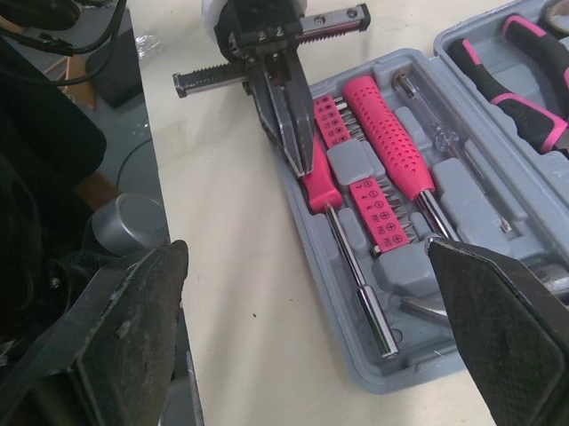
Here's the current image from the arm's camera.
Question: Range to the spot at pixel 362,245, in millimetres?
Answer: 184 mm

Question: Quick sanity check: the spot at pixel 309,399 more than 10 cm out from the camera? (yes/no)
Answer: Yes

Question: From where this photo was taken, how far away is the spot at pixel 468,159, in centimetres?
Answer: 19.3 cm

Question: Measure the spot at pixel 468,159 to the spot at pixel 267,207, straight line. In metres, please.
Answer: 0.124 m

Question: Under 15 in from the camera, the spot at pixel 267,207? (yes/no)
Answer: Yes

